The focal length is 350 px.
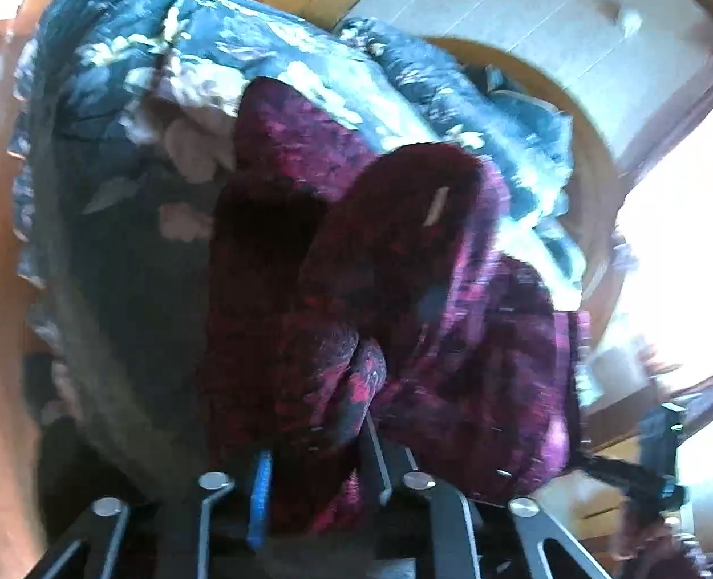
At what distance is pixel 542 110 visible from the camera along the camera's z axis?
129.3 centimetres

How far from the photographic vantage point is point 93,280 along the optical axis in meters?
0.161

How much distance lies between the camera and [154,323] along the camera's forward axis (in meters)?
0.166

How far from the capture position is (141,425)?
140 millimetres

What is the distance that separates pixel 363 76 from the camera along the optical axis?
952 millimetres

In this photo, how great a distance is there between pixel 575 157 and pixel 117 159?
6.399ft

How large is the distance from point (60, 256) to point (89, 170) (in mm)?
80

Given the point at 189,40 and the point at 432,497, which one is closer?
the point at 432,497

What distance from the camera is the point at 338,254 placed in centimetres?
11.9

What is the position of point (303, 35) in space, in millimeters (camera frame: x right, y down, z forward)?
(-137, -805, 882)

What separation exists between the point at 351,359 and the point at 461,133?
1.207 metres

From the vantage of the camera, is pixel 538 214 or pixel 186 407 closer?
pixel 186 407

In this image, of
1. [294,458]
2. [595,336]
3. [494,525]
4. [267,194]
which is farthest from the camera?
[595,336]

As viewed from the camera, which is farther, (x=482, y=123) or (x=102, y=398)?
(x=482, y=123)

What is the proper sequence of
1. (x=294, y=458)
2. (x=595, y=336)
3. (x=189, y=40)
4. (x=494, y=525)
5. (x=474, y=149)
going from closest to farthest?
(x=494, y=525), (x=294, y=458), (x=189, y=40), (x=474, y=149), (x=595, y=336)

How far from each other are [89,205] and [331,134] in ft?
0.641

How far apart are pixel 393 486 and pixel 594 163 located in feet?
6.516

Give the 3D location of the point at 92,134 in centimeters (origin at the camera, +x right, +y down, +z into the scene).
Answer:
(-20.9, -13.7, 20.8)

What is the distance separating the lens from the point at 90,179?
0.193 m

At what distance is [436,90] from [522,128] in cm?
55.6

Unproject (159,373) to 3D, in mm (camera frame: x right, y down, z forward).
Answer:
(-100, 42, 156)

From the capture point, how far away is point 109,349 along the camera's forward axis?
14.9 cm

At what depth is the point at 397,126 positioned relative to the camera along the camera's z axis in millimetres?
801
